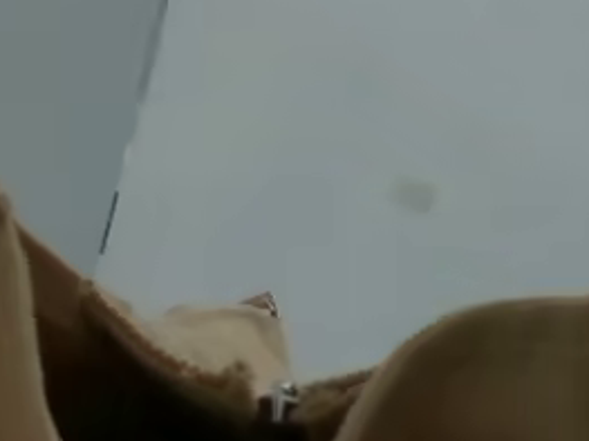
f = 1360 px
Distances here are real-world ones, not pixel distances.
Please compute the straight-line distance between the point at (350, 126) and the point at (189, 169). 4.6 inches
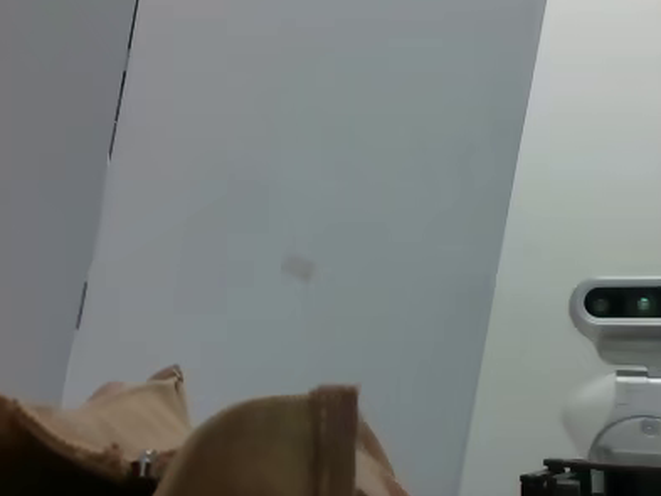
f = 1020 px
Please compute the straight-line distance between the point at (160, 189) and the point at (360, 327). 9.8 inches
